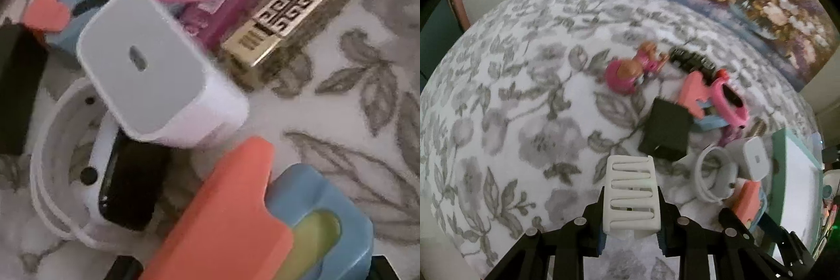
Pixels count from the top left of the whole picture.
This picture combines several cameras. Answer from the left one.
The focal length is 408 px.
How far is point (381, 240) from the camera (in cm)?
12.7
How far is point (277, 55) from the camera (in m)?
0.140
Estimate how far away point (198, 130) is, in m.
0.110
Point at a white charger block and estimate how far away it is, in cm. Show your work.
Location: (152, 72)
Endpoints: (114, 117), (197, 42)
Size in pixels = sqrt((197 - 114)^2 + (117 - 42)^2) = 112 px
True size ≈ 2.8 cm
Depth = focal length * true size / size in pixels = 408 * 2.8 / 112 = 10.2 cm
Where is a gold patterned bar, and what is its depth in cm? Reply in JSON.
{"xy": [305, 5], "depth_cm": 13.8}
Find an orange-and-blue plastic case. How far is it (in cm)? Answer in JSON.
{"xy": [252, 276], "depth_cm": 10.0}
